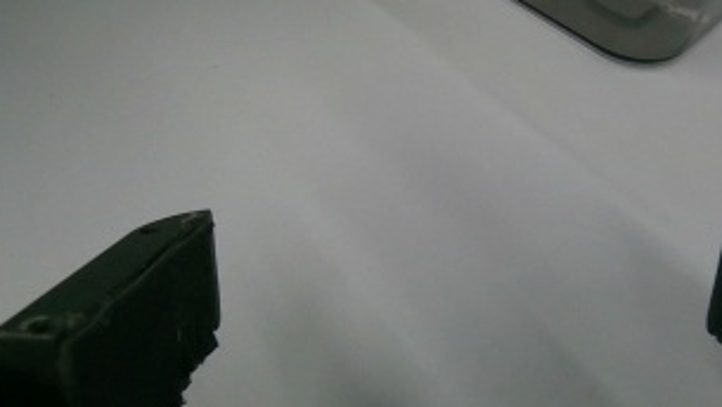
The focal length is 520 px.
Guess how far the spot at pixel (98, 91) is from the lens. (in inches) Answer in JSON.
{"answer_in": 7.4}
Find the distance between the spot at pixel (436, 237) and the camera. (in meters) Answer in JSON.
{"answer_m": 0.142}
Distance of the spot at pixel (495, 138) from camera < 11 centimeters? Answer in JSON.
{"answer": false}
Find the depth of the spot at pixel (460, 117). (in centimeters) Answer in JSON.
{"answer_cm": 16.3}
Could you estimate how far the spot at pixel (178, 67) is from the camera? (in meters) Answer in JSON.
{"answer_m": 0.190}
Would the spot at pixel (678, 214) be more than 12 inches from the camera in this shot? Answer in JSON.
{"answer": false}
